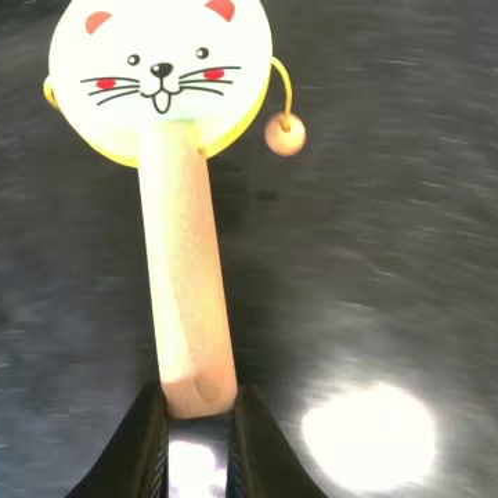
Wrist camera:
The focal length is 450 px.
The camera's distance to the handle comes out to 0.08m.
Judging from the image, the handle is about 0.05m long.
